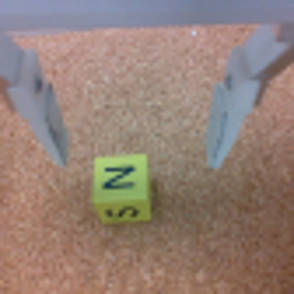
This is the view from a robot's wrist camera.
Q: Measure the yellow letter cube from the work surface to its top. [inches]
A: It stands 1.4 inches high.
